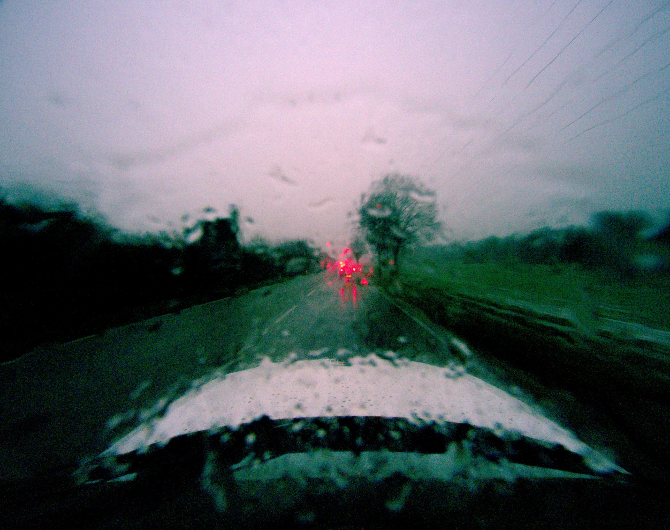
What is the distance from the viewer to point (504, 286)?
31.0m

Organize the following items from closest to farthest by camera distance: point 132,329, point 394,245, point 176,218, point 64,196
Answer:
point 132,329, point 64,196, point 394,245, point 176,218

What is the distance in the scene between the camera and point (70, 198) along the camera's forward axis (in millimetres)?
9862

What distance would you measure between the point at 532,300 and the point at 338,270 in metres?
15.9

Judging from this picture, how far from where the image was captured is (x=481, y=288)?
29964mm

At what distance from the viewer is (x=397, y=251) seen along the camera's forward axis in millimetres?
27256

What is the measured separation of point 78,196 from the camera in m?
10.2

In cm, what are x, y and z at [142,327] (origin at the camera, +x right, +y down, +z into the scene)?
(-517, 165, 659)

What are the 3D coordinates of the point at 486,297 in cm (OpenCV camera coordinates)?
(1363, 311, 2324)

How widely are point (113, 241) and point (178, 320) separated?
11.9 metres

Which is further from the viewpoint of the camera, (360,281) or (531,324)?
(360,281)

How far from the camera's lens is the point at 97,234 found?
11.5 m

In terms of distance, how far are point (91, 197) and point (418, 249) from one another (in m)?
21.6

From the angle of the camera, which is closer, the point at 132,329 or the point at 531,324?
the point at 132,329

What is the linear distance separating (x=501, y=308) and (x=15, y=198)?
2589cm

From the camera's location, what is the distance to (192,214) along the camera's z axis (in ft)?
101

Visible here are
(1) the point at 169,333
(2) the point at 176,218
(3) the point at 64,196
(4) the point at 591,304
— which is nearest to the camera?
(1) the point at 169,333

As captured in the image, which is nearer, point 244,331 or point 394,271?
point 244,331

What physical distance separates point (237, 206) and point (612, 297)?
3148 cm

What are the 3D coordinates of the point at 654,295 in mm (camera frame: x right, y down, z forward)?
(26929, 2708, 21446)

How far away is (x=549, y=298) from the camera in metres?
20.8

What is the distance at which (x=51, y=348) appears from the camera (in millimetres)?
4877

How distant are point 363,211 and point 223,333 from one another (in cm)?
2082
